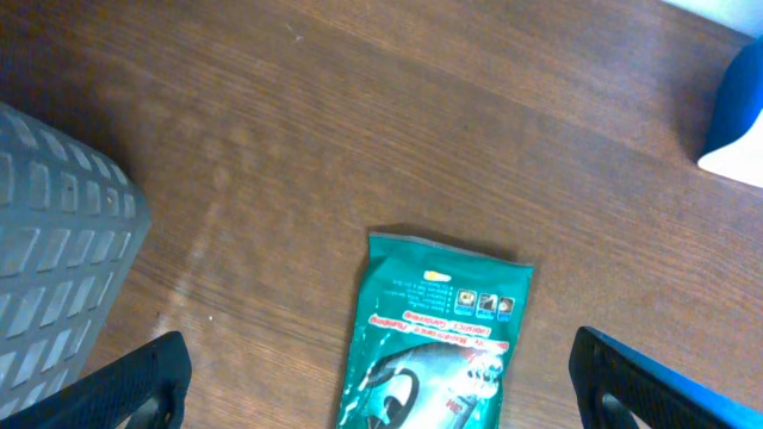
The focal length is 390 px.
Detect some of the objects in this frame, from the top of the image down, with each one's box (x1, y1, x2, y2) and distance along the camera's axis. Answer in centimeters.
gray plastic basket: [0, 104, 150, 419]; 21.7 cm
green plastic packet: [337, 234, 533, 429]; 31.2 cm

